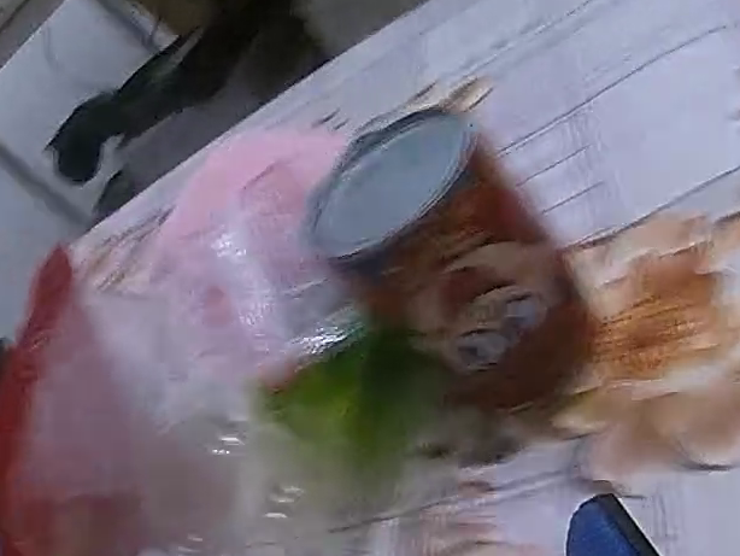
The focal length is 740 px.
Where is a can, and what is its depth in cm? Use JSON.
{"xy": [421, 224], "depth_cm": 20.4}
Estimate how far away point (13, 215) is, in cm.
182.9
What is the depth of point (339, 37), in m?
1.21
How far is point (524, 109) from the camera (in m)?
0.36
